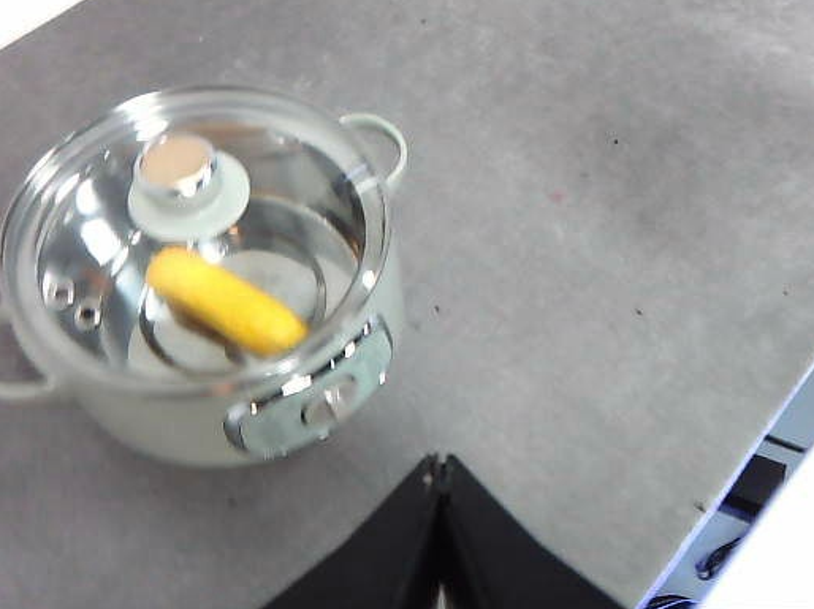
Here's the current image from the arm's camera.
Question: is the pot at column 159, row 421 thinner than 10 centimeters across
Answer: No

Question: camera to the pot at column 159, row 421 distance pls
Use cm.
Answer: 43.5 centimeters

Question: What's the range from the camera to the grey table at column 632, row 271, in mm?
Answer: 614 millimeters

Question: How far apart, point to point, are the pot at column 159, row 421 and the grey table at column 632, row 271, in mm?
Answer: 394 millimeters

